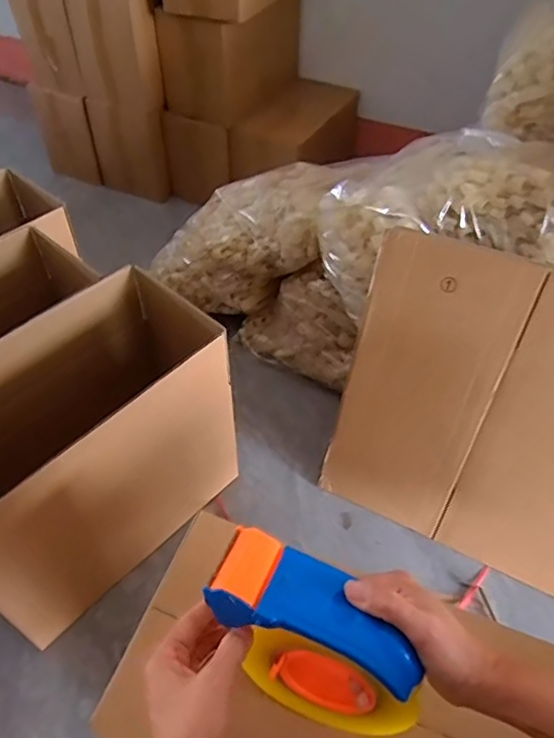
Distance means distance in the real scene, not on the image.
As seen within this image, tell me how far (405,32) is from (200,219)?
43.72 inches

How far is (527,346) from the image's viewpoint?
756 mm

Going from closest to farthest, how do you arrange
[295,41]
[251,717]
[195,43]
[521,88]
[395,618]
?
[395,618] → [251,717] → [521,88] → [195,43] → [295,41]

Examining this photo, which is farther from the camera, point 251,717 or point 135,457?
point 135,457

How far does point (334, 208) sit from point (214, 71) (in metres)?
0.721

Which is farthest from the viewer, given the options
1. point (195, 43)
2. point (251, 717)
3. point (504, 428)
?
point (195, 43)

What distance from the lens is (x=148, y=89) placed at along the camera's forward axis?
1.404 meters

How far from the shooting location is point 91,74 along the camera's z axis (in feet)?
4.669

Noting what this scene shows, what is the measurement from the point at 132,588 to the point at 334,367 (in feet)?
1.740

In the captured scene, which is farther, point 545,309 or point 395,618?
point 545,309

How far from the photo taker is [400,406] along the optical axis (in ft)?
2.904

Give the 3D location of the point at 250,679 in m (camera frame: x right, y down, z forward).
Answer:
(-0.021, 0.251, 0.450)

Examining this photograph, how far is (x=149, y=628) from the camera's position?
1.618 feet

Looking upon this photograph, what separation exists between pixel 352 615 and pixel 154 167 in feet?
4.662

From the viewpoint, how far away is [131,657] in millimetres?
479

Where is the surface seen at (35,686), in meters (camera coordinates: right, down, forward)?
(-0.349, 0.459, 0.782)

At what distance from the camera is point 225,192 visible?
1114 millimetres

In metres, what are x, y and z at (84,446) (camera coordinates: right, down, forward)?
(-0.228, 0.092, 0.653)

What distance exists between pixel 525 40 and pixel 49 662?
3.926 feet

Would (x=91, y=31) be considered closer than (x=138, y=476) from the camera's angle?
No

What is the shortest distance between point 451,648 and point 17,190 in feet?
3.374

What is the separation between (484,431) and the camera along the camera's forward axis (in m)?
0.842

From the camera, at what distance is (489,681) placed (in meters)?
0.371
